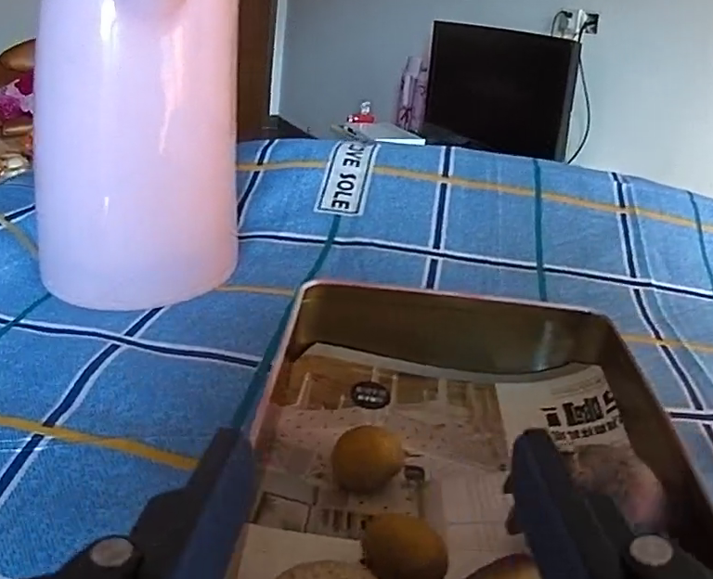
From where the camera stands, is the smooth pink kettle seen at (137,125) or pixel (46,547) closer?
pixel (46,547)
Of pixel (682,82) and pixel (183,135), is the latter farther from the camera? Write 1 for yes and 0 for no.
0
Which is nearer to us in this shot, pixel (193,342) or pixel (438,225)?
pixel (193,342)
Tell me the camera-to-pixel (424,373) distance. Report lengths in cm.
27.7 cm
